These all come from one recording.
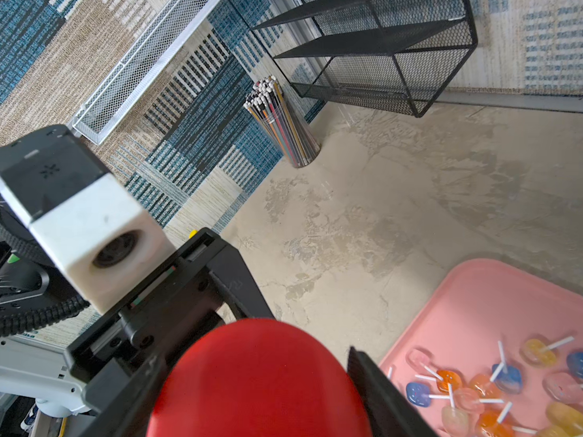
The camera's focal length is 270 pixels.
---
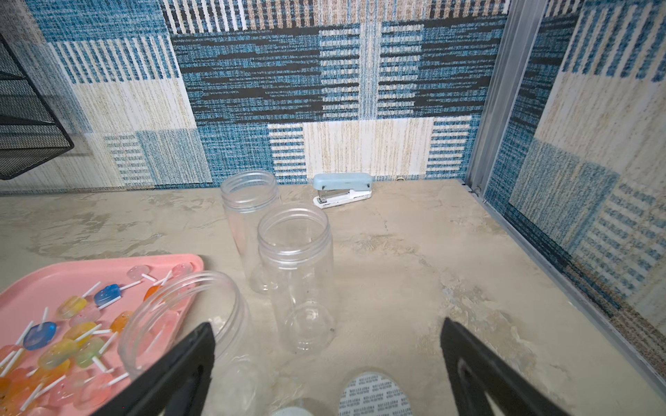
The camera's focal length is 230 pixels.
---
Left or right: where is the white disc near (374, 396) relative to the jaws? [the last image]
Right
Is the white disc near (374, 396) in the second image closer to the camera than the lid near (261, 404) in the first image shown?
No
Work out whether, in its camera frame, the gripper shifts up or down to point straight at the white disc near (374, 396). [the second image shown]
Down
